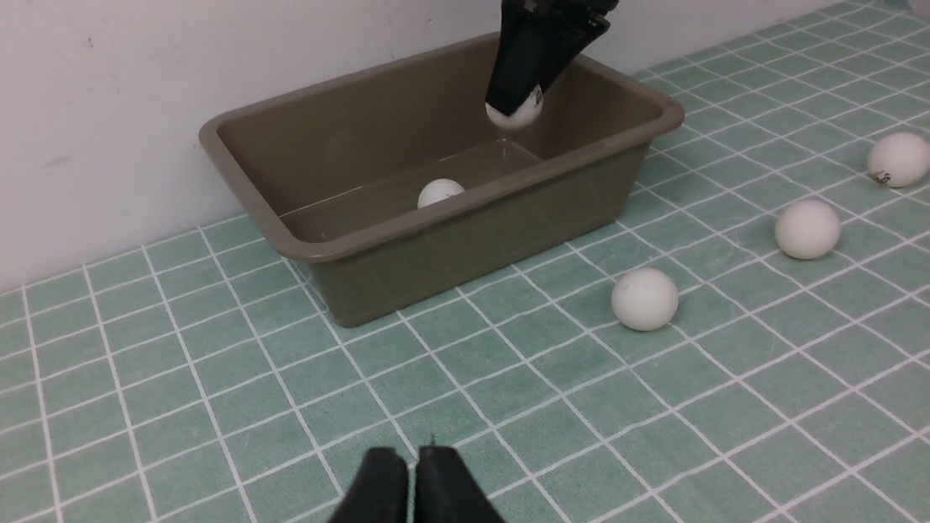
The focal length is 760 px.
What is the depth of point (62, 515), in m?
0.436
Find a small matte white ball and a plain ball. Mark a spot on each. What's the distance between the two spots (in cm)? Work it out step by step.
Small matte white ball: pixel (643, 293), depth: about 47.6 cm
Plain ball: pixel (808, 222), depth: about 51.5 cm
Difference across the image: about 13.2 cm
Depth difference = 51.5 - 47.6 = 3.9 cm
Straight-line distance = sqrt(difference across the image^2 + depth difference^2) = sqrt(13.2^2 + 3.9^2) = 13.8 cm
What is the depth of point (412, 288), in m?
0.524
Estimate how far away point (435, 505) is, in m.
0.095
